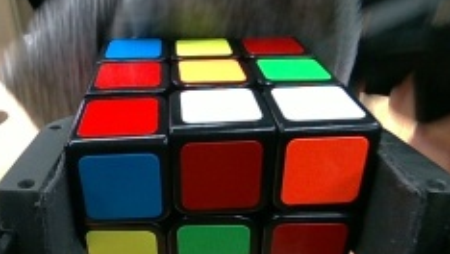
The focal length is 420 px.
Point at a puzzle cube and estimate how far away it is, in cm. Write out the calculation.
Location: (220, 187)
Endpoints: (71, 182), (363, 187)
Apparent span = sqrt((363 - 71)^2 + (187 - 182)^2) = 292 px
Real span: about 5.7 cm
Depth = focal length * real span / apparent span = 420 * 5.7 / 292 = 8.2 cm
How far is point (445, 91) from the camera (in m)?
0.141
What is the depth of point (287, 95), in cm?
8.7
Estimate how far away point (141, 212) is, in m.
0.084
